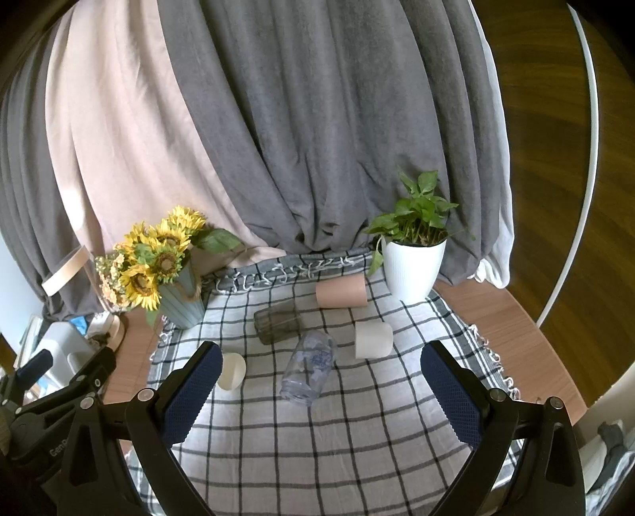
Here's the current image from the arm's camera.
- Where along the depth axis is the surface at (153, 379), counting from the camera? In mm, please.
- It's about 413 millimeters away.
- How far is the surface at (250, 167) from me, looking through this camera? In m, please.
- That's 0.467 meters.
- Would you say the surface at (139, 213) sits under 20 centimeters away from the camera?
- nope
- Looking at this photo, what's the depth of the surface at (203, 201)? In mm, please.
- Its depth is about 518 millimeters.
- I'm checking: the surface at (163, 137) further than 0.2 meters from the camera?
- yep
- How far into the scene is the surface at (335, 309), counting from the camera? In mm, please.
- 542 millimeters or so.
